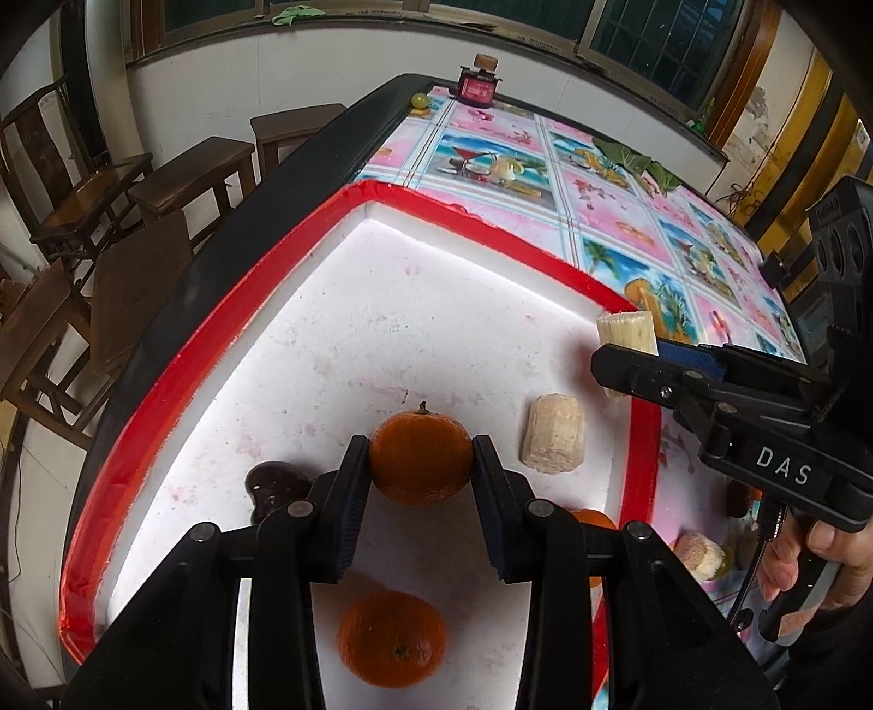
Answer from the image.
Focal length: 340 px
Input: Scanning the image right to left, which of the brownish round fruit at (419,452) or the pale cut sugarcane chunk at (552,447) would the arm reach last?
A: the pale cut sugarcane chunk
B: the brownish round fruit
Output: B
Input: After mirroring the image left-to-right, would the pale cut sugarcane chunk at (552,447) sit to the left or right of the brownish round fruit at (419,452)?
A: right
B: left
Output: B
